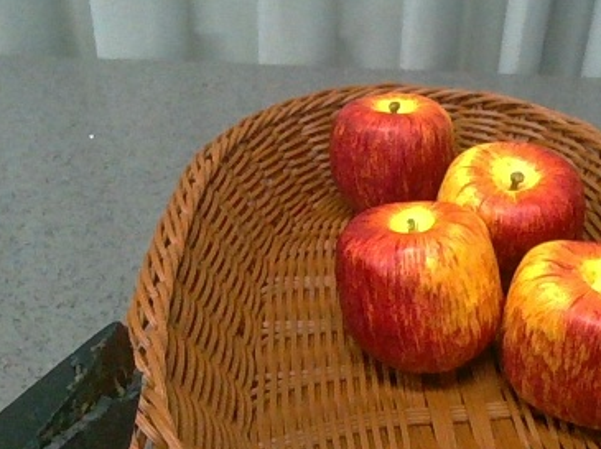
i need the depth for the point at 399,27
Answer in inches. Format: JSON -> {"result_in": 25.3}
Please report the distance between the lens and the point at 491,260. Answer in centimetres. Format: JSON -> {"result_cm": 26.2}
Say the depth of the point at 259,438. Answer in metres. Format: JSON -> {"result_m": 0.254}
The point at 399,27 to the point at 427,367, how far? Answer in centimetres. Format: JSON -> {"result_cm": 45.7}
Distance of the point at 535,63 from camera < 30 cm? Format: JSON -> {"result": false}
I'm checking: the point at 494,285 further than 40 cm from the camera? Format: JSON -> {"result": false}
